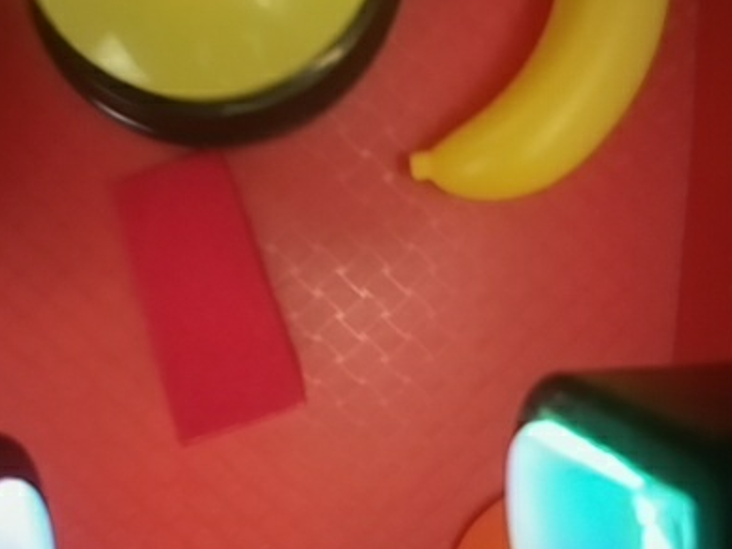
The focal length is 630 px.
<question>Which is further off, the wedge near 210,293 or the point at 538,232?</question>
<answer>point at 538,232</answer>
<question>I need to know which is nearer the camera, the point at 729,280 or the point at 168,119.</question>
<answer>point at 168,119</answer>
